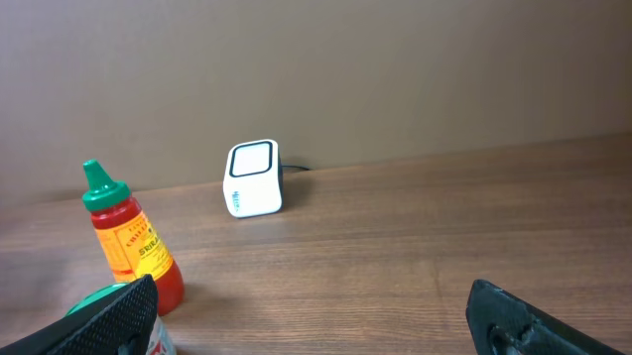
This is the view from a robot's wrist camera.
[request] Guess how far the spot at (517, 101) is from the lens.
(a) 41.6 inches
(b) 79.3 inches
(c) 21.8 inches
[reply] c
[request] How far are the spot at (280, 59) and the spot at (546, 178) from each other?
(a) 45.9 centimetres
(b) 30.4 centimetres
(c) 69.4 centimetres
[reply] a
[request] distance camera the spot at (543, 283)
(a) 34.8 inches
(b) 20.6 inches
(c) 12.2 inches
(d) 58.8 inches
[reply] c
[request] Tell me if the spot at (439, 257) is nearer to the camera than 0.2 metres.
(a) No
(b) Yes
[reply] a
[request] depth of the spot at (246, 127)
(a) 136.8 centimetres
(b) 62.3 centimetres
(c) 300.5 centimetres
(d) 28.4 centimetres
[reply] b
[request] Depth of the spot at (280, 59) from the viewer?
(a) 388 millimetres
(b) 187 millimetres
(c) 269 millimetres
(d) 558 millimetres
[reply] d
